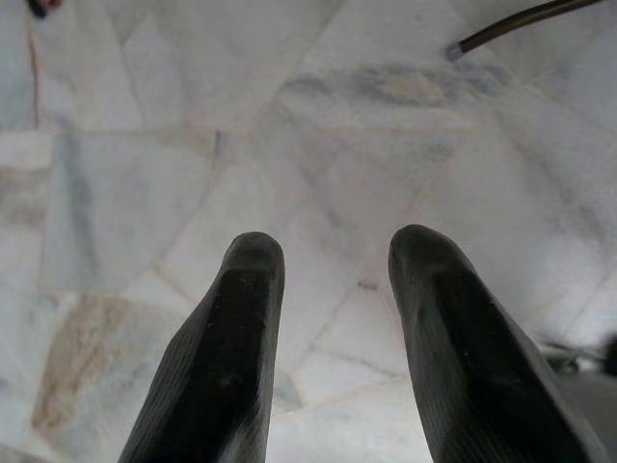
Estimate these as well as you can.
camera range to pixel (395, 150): 0.67 m
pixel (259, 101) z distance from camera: 0.75 m
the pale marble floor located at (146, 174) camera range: 0.79 m
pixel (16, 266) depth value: 0.81 m
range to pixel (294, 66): 0.75 m
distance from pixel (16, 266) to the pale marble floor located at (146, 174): 0.34 m
